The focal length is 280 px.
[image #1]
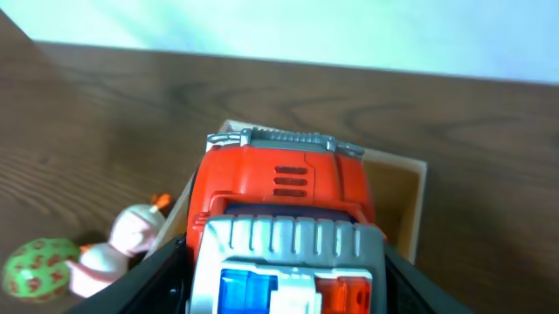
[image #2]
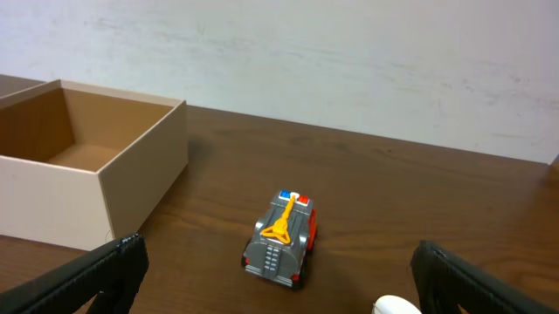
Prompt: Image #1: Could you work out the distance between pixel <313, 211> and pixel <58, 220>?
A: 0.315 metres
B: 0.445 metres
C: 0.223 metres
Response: B

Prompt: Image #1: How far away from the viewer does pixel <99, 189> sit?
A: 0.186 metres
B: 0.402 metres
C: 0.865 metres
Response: B

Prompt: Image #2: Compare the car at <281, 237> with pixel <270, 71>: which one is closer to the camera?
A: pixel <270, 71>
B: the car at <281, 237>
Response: B

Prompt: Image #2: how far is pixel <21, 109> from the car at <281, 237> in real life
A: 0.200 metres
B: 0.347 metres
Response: B

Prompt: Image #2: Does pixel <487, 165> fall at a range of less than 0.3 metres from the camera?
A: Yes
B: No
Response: B

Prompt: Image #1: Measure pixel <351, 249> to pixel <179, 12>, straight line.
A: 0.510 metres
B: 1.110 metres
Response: A

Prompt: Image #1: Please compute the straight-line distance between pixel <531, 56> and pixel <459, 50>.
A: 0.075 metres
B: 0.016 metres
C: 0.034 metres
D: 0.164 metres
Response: A

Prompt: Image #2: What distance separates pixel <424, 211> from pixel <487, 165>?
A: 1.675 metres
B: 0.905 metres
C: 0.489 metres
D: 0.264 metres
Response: D

